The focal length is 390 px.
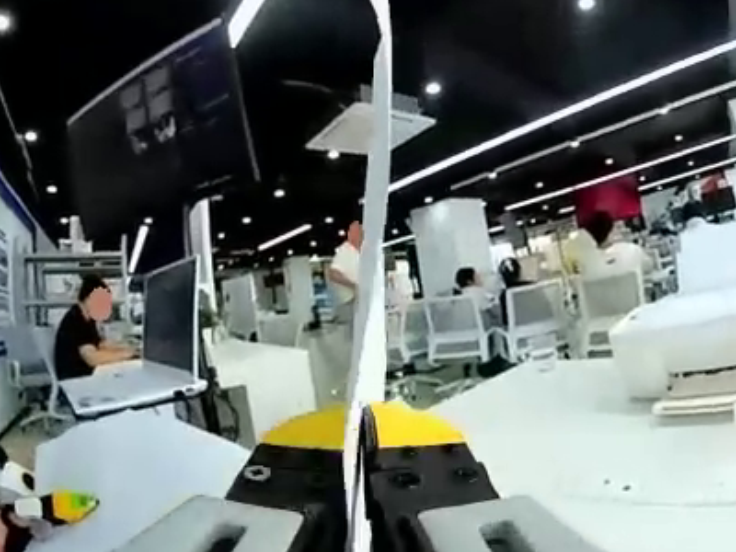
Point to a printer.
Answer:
(718, 333)

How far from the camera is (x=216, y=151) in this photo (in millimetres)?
668

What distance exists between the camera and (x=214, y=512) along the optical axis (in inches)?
2.35

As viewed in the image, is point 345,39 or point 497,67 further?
point 497,67

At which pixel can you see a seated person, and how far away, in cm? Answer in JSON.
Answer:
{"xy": [87, 321], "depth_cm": 200.7}

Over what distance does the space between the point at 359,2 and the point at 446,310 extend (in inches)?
95.16

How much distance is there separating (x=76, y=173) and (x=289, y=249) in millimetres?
4286

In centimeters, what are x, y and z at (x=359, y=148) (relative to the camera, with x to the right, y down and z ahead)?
(-8.0, -125.6, 368.0)

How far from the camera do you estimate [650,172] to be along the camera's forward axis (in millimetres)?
4663

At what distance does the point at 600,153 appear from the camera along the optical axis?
4812 millimetres

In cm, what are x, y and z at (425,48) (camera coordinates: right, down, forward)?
(46.6, -175.9, 263.3)

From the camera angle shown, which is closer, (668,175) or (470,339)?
(470,339)

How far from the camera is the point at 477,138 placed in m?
4.228

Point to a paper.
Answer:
[372, 243]

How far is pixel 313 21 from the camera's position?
218.5 centimetres

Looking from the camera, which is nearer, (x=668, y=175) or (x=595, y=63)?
(x=595, y=63)

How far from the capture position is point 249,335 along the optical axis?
3.693 m

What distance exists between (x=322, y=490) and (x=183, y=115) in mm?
783

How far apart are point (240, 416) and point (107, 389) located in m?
1.437

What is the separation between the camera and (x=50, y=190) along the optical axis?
368.4 centimetres
